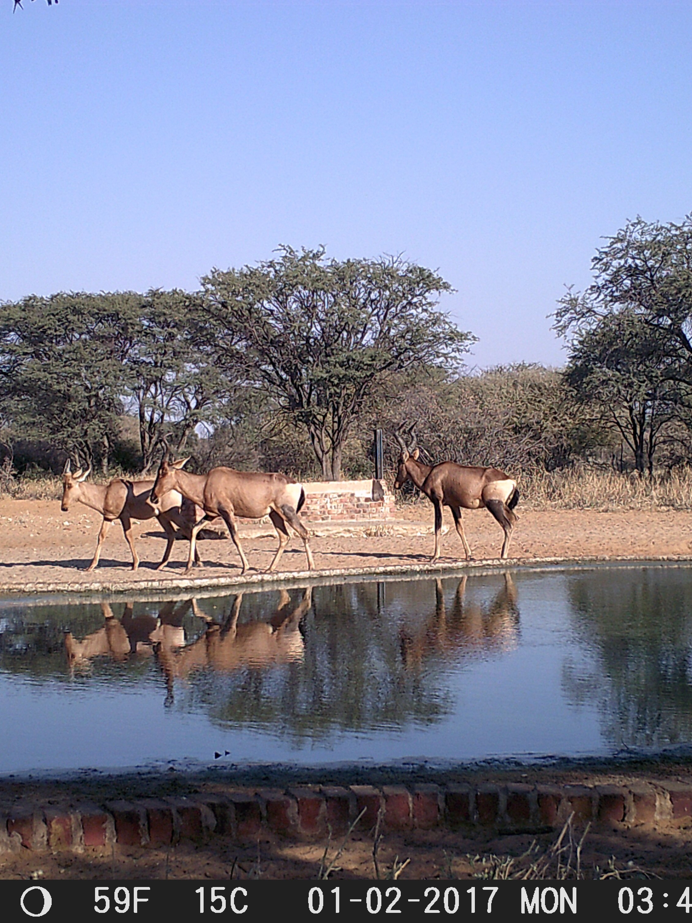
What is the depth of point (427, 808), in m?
4.70
